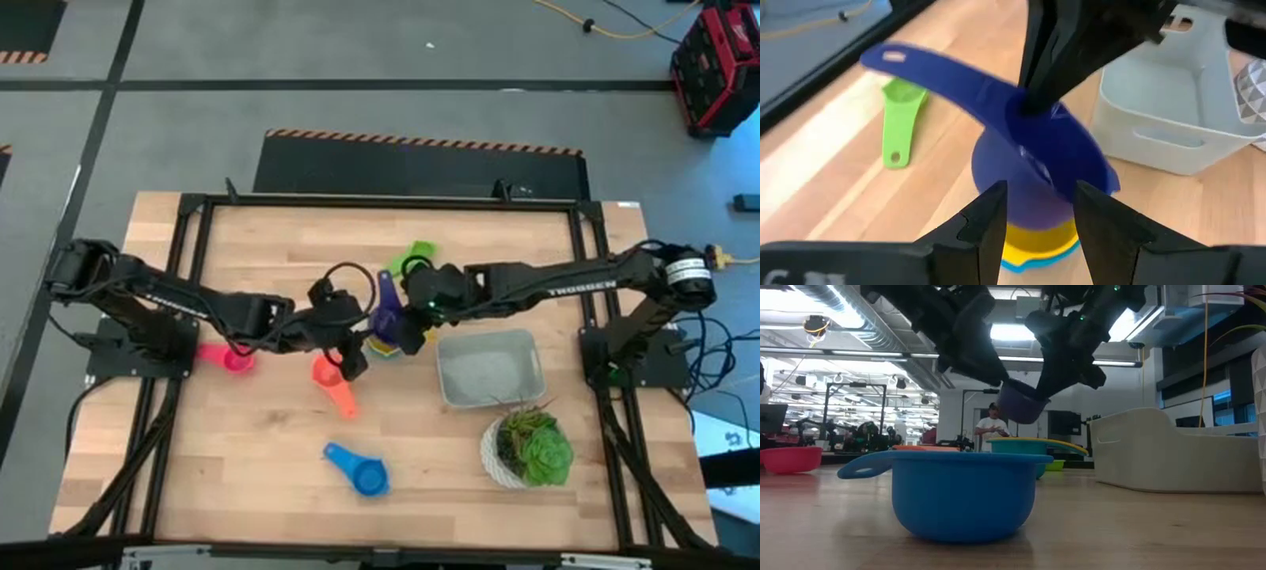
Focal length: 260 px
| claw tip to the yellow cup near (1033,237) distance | 8.5 cm |
